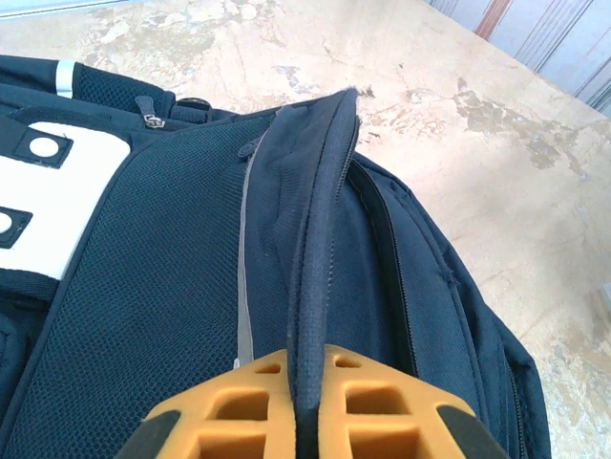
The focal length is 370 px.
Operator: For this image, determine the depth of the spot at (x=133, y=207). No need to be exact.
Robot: Roughly 0.20 m.
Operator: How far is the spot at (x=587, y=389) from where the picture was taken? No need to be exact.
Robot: Roughly 0.27 m.
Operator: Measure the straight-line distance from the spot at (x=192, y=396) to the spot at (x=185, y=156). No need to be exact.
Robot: Roughly 0.17 m.
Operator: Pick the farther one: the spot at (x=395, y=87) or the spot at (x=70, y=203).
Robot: The spot at (x=395, y=87).
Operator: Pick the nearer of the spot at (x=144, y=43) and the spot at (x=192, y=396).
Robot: The spot at (x=192, y=396).
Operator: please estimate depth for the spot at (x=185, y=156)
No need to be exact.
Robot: Roughly 0.22 m.
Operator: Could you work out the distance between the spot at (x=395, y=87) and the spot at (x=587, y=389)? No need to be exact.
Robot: Roughly 0.36 m.
